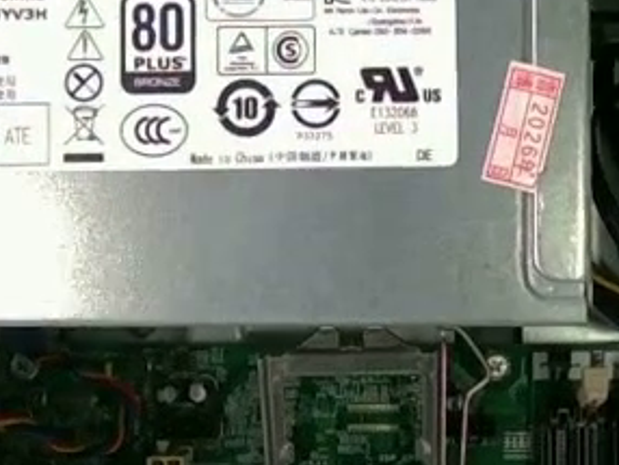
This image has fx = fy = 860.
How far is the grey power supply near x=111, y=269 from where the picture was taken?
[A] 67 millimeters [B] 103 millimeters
B
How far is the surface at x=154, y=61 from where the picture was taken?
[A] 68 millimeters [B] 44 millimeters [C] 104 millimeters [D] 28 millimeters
C
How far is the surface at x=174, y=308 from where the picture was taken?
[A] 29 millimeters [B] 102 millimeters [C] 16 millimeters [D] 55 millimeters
B
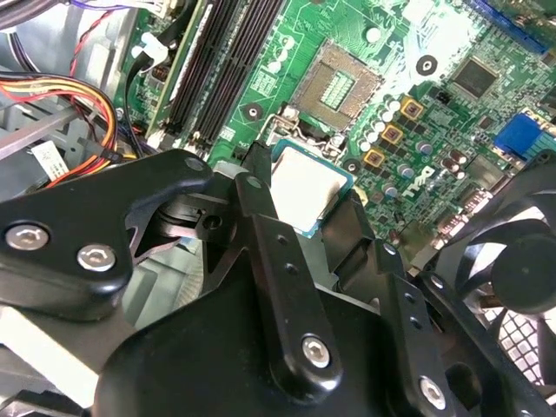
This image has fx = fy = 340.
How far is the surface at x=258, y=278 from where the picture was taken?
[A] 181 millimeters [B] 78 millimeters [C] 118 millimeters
B
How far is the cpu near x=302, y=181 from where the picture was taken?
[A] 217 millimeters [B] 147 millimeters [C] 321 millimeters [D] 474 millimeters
B
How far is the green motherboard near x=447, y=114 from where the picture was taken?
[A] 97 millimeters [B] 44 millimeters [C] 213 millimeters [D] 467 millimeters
C
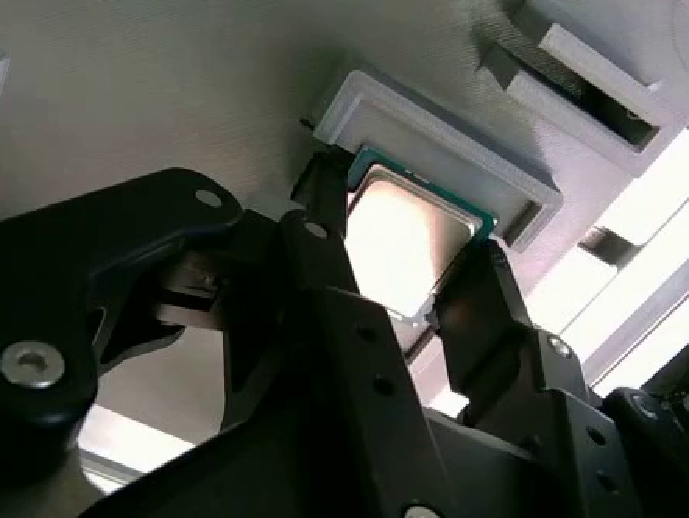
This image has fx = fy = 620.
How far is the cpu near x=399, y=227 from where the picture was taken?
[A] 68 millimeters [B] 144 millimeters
B
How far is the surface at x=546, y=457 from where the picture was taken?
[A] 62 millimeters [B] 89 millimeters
B
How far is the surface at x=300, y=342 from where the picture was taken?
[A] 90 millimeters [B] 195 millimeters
A
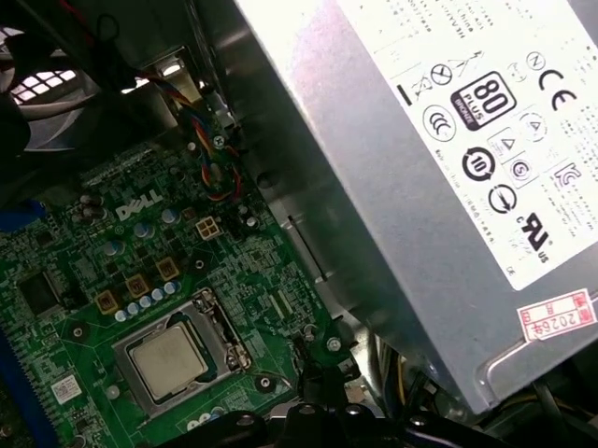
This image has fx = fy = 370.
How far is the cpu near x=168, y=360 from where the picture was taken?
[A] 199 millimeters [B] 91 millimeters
A
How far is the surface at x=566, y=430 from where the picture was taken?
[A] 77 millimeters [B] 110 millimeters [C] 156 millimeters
C
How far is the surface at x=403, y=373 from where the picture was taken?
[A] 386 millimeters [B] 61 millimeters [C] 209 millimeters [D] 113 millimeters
C
